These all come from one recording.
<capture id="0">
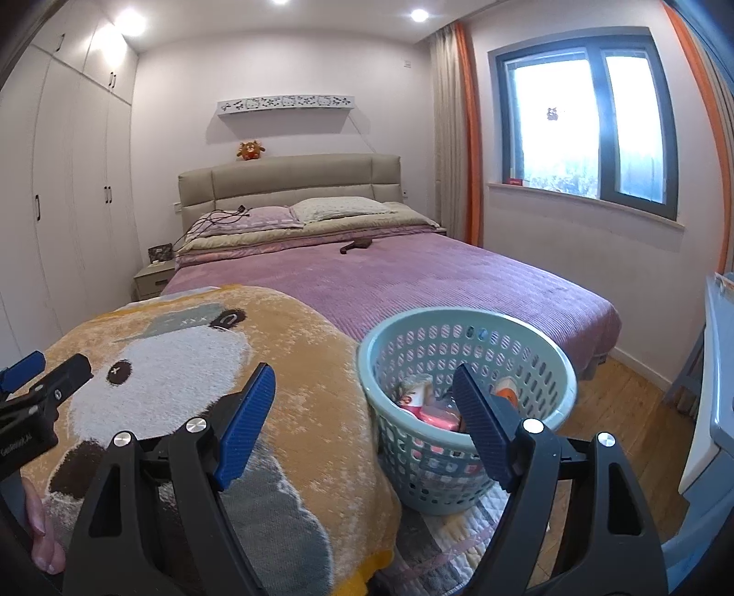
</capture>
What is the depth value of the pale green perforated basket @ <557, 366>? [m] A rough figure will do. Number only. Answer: 0.3
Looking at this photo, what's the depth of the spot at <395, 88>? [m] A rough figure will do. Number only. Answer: 2.2
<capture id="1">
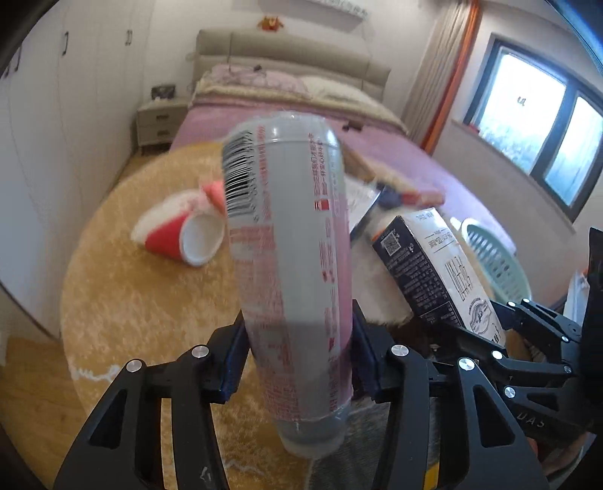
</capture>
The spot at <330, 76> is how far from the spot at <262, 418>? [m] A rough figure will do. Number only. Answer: 2.4
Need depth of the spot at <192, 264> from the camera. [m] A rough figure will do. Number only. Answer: 0.2
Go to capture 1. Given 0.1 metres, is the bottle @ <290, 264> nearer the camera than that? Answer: Yes
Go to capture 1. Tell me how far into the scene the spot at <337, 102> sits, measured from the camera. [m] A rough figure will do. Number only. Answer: 1.5
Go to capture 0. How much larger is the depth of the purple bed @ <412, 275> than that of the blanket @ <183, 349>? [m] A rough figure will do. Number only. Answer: 0.8
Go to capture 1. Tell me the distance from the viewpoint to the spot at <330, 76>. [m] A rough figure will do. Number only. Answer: 1.7
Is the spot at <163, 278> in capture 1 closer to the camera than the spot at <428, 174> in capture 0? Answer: Yes
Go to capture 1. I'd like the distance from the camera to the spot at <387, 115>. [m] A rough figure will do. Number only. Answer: 1.7
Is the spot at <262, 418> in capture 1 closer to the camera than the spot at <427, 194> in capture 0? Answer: Yes
